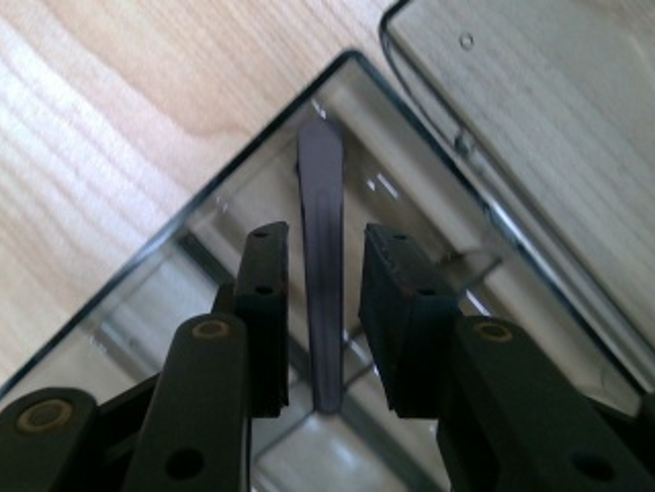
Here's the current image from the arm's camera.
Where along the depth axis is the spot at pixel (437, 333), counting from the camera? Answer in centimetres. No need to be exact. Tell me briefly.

From the lens, the spot at pixel (437, 333) is about 8 cm away.

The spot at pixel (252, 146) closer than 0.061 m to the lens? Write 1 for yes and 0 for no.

0

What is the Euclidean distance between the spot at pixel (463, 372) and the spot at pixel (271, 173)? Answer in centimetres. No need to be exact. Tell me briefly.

The spot at pixel (463, 372) and the spot at pixel (271, 173) are 9 cm apart.

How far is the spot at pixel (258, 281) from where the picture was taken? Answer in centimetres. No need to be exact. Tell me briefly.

From the lens, the spot at pixel (258, 281) is about 8 cm away.

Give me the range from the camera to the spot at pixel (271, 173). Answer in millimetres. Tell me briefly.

From the viewpoint of this photo, the spot at pixel (271, 173) is 135 mm away.

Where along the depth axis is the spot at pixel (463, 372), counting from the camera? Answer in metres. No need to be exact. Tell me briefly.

The distance from the camera to the spot at pixel (463, 372) is 0.07 m.

